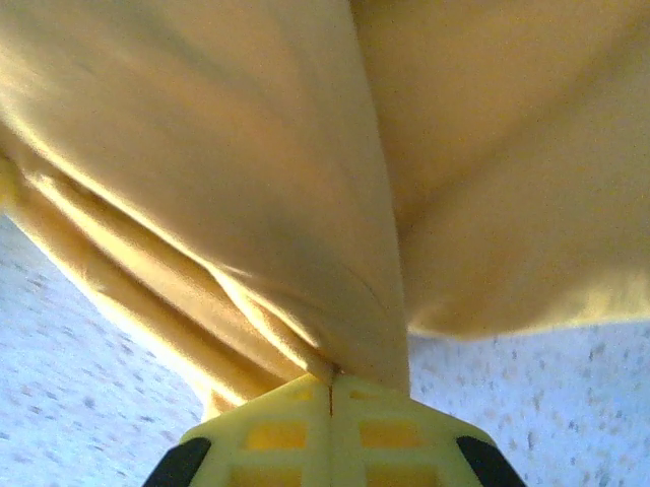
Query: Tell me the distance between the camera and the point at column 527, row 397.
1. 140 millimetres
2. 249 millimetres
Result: 1
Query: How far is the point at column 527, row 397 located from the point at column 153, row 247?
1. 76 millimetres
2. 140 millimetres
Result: 2
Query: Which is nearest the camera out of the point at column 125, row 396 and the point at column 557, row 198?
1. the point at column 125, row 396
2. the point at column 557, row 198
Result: 2
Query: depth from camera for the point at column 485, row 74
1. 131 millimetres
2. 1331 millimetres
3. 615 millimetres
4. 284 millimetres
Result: 1
